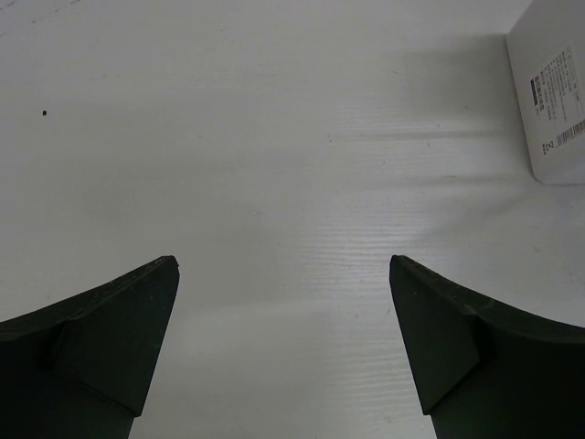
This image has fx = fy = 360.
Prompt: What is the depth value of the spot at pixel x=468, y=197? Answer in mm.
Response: 271 mm

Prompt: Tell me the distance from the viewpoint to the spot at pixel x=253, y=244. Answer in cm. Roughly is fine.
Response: 26 cm

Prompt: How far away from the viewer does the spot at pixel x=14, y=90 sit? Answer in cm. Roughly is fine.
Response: 28 cm

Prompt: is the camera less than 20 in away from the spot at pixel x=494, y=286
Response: yes

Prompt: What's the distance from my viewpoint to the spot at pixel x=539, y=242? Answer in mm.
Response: 263 mm

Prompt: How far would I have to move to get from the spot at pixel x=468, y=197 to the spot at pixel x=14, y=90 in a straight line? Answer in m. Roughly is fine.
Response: 0.37 m

